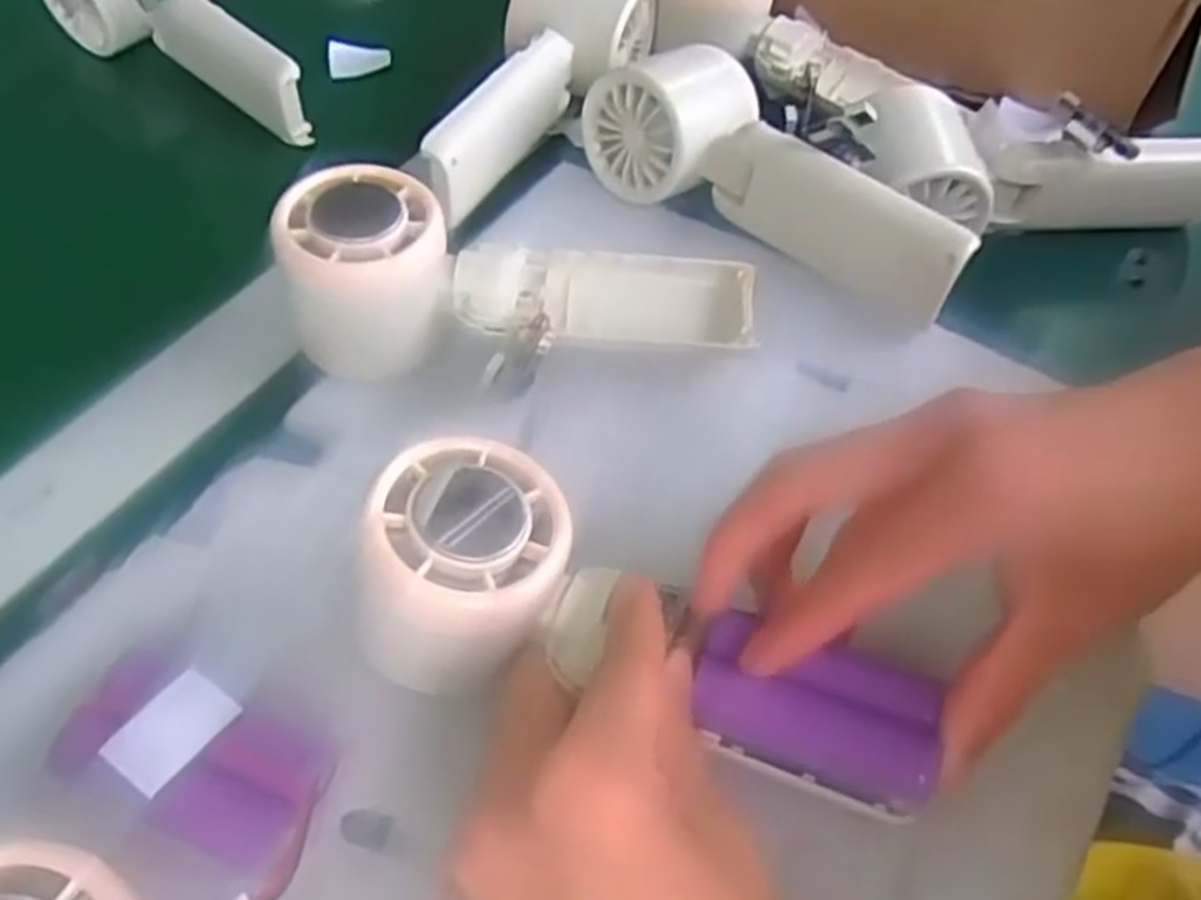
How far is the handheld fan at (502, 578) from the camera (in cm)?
27.9
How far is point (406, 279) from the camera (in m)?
0.326
